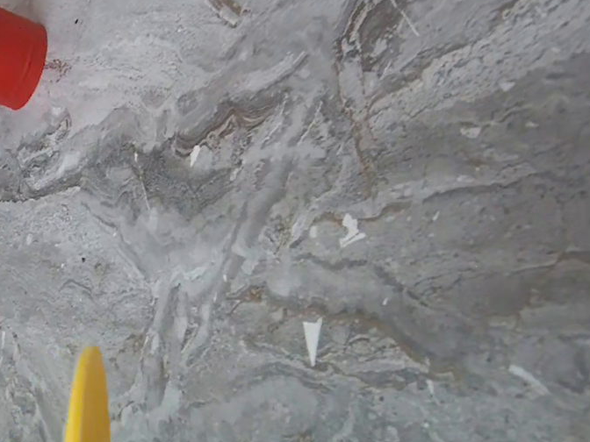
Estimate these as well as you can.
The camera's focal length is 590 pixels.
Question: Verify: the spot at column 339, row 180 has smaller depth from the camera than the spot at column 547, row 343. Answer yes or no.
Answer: No.

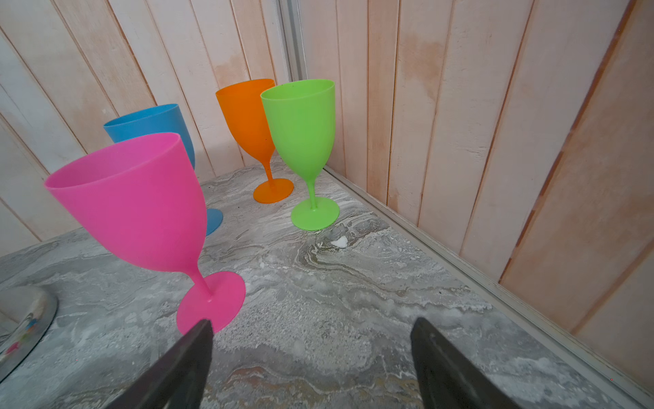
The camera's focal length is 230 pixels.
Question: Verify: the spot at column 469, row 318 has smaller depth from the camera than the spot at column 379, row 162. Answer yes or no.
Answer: Yes.

